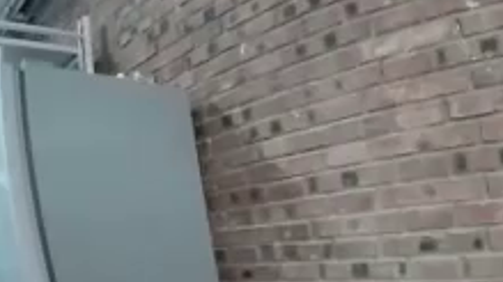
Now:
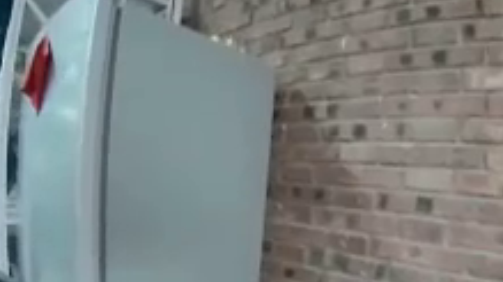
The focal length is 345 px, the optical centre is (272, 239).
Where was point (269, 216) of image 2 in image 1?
[215, 226]
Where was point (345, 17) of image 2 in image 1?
[239, 25]
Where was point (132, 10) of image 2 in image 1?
[34, 68]
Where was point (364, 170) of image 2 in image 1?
[288, 162]
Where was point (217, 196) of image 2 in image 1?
[157, 220]
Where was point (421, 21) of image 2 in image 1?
[306, 12]
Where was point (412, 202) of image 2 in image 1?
[338, 179]
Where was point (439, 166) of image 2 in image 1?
[354, 139]
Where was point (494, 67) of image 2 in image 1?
[382, 36]
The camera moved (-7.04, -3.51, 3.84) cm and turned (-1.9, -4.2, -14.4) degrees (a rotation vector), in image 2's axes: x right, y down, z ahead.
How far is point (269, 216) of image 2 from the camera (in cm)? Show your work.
In image 1: (215, 226)
Lens distortion: small
Corrected for the turn = (215, 226) rotated by (1.9, 4.2, 14.4) degrees = (247, 204)
Parallax in x = 247 − 269 = -22 px
Pixels from centre = 247 − 272 = -25 px
Depth = (focal length × move right − pixels from centre × move ahead) / parallax = (345 × (-7.04) − (-25) × 3.84) / (-22) = (-2428.8 − (-96)) / (-22) = -2332.8 / (-22) = 106.0 cm
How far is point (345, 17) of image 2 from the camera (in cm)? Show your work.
In image 1: (239, 25)
Lens distortion: too large to triangulate
Estimated depth ≈ 84.4 cm
